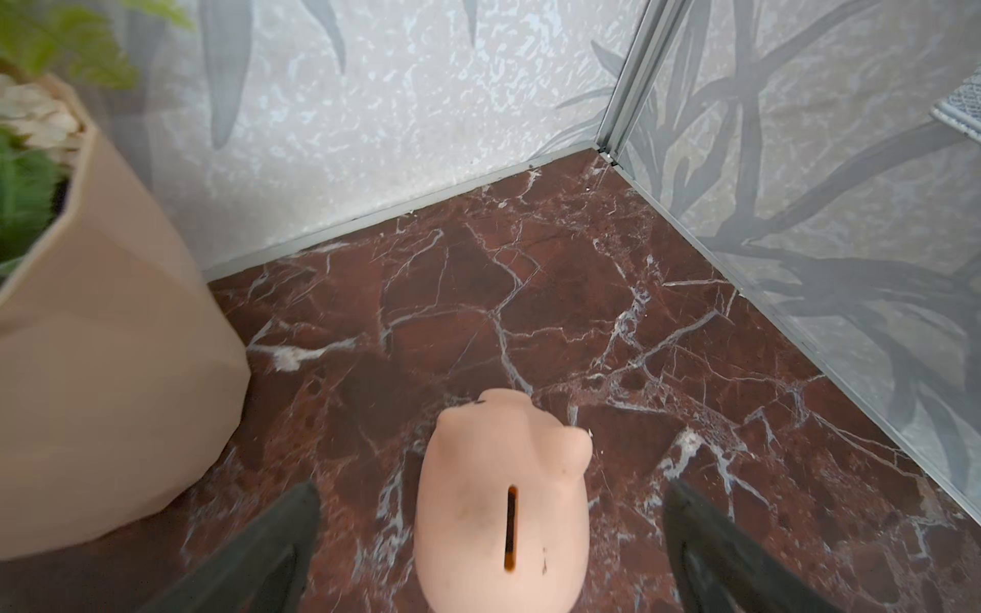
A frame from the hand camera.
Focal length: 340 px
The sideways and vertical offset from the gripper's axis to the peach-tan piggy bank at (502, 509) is 7 millimeters right and 65 millimeters down.
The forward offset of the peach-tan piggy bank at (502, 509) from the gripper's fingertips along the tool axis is 41 millimeters.
